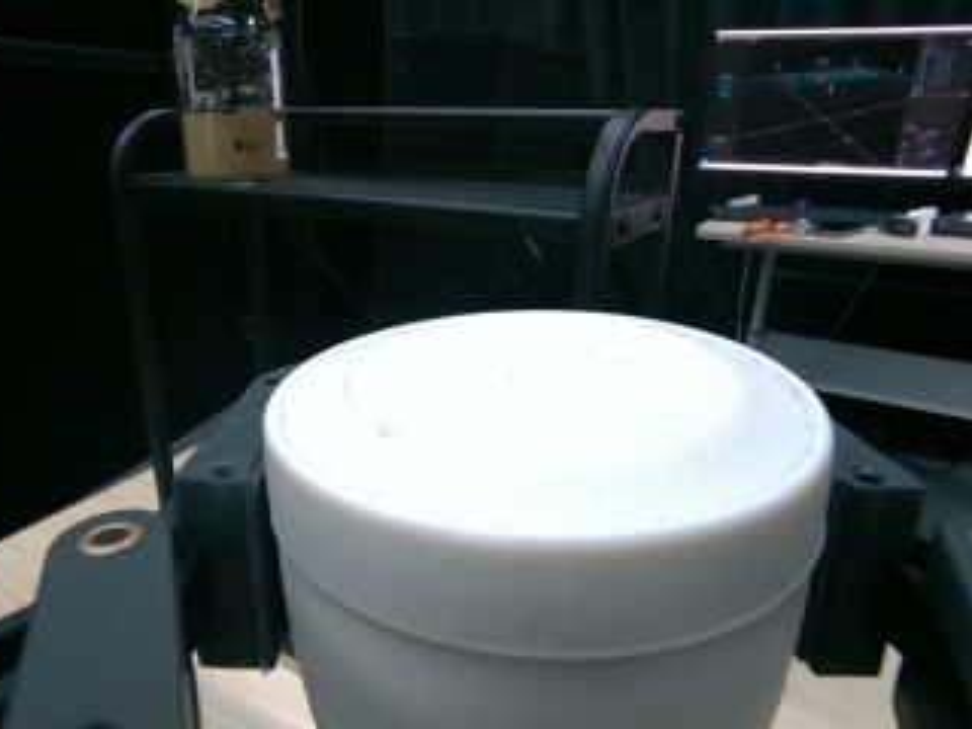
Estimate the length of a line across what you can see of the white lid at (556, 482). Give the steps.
Actual size ≈ 5.4 cm
Endpoints: (271, 482), (827, 482)
Apparent size = 827 - 271 = 556 px
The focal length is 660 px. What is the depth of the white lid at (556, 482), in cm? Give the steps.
Depth = focal length · actual size / apparent size = 660 · 5.4 / 556 = 6.4 cm
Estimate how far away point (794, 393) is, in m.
0.075
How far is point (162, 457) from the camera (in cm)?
47.7
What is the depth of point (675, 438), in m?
0.066
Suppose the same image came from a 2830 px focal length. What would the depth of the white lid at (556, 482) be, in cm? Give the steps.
Depth = focal length · actual size / apparent size = 2830 · 5.4 / 556 = 27.5 cm
